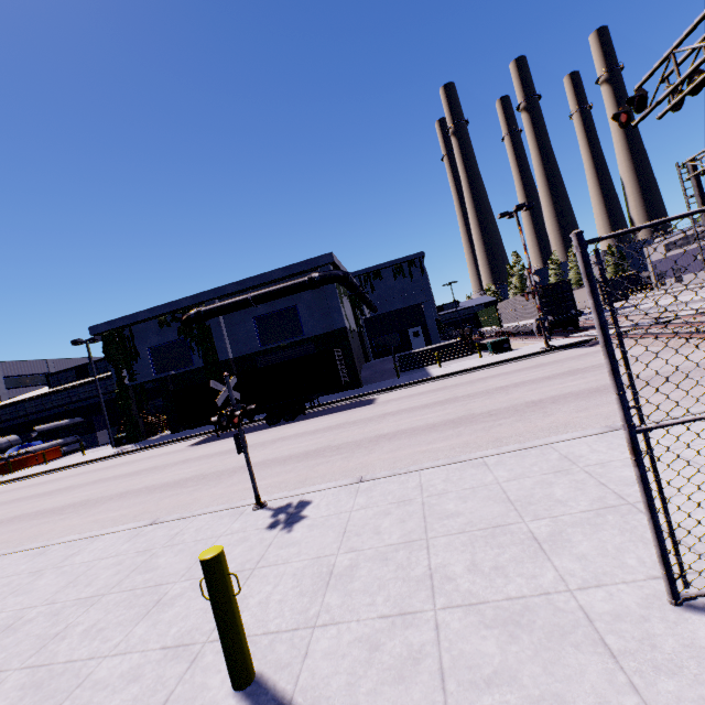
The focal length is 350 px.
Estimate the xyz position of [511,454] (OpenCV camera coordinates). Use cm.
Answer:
(305, 195, 675)

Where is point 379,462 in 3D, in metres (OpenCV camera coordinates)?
(0.70, 2.86, 9.19)

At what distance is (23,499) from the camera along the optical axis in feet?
58.6

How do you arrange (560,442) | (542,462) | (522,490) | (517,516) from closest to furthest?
(517,516), (522,490), (542,462), (560,442)

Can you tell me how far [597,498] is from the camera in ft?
15.0

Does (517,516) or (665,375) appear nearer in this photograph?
(517,516)

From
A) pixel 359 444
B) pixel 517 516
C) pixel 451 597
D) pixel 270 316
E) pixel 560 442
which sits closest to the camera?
pixel 451 597

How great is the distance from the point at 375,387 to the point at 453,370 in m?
5.62

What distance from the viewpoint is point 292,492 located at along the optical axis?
7.70m

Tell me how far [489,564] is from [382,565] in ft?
4.14

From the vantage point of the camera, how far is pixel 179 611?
14.7ft

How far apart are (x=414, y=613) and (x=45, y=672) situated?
4254mm

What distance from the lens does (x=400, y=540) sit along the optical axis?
4797mm

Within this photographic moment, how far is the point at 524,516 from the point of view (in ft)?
15.1

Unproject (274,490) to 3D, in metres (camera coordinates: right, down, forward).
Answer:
(-2.00, 3.56, 9.07)

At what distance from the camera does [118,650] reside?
404cm

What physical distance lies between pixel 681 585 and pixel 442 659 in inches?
83.9

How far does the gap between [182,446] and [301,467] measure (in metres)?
15.1

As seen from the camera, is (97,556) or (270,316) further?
(270,316)

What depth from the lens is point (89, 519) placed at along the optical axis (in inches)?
431

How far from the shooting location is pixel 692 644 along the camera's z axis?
2.50m

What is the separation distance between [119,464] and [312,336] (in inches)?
604

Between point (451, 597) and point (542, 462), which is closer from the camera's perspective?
point (451, 597)
